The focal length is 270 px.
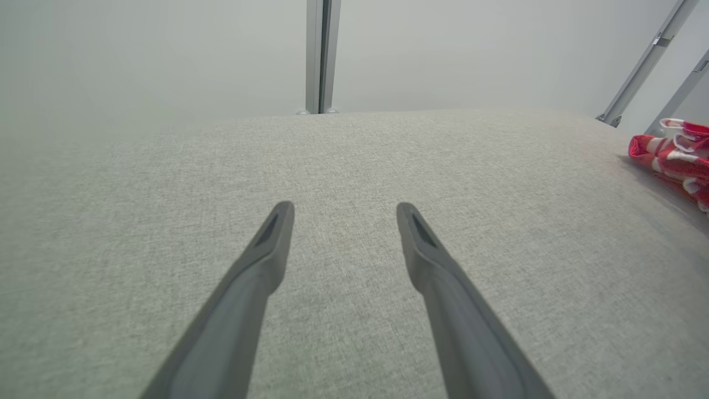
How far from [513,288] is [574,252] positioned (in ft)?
0.208

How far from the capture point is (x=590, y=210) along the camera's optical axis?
8.51 inches

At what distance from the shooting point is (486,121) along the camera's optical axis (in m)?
0.359

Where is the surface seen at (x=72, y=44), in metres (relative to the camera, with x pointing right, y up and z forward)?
(-0.472, 0.242, 0.421)

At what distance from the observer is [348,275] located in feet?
0.482

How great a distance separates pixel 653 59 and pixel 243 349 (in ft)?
4.332

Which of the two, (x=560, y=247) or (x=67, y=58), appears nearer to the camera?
(x=560, y=247)

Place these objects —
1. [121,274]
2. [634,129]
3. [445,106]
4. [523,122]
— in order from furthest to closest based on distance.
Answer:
[634,129]
[445,106]
[523,122]
[121,274]

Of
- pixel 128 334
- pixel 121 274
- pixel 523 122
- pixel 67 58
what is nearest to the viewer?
pixel 128 334

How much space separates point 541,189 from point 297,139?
226mm

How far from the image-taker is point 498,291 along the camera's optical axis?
149 mm

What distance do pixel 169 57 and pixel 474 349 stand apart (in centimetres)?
62.0

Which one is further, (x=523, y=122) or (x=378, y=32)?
(x=378, y=32)

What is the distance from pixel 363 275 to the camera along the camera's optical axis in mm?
147

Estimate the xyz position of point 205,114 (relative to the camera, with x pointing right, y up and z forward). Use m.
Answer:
(-0.311, 0.157, 0.558)

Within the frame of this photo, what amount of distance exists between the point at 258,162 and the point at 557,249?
22.8 cm

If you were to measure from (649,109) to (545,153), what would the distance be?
1034 mm

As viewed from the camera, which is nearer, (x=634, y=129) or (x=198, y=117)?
(x=198, y=117)

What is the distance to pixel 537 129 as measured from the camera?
0.358m

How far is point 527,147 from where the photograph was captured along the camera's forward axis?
0.301 metres

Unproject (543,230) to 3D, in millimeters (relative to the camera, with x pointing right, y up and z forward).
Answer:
(134, -29, 191)

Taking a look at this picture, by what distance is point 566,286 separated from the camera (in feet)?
0.511

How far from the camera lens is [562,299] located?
5.87 inches
